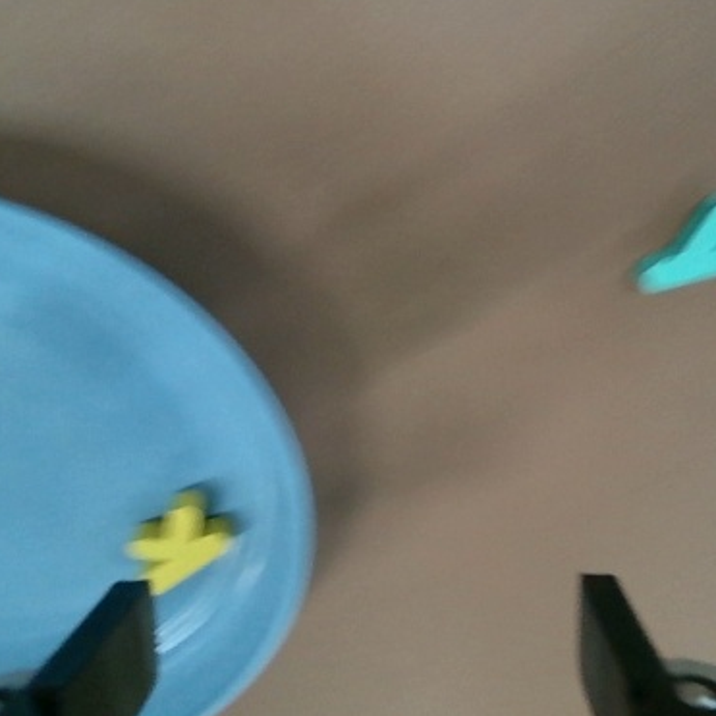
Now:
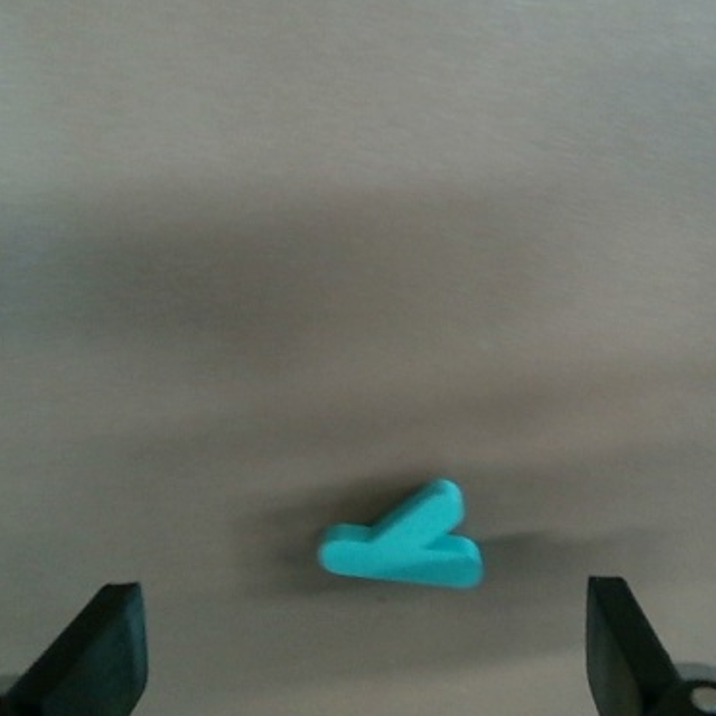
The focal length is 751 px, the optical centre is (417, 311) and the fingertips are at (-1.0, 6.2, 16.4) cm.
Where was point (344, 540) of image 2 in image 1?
[660, 262]
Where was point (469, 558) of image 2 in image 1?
out of view
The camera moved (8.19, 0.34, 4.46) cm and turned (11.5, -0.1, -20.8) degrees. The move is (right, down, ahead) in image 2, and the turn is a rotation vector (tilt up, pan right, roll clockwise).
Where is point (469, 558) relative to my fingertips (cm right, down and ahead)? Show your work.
Same point in image 1: out of view, so can't triangulate
Estimated depth ≈ 16.6 cm
Right of the camera = (x − centre x) × depth / focal length = (469 − 417) × 16.6 / 751 = 1.1 cm
Down from the camera = (y − centre y) × depth / focal length = (558 − 311) × 16.6 / 751 = 5.5 cm
From the fingertips = (right, down, depth) − fingertips = (1.1, 5.5, 16.6) − (-1.0, 6.2, 16.4) = (2.1, -0.7, 0.2) cm
If I closed now, would that point be between the fingertips? maybe
